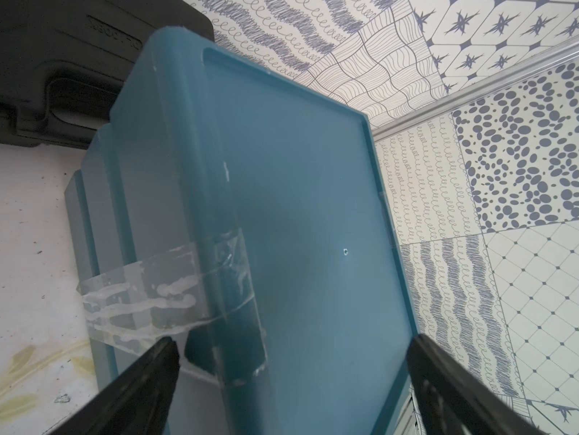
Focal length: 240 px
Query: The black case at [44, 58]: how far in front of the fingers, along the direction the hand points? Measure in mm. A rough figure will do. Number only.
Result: 153
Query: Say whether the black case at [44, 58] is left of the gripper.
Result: Yes.
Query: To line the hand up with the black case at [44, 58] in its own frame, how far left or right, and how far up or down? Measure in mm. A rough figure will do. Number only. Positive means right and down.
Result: -191, -102
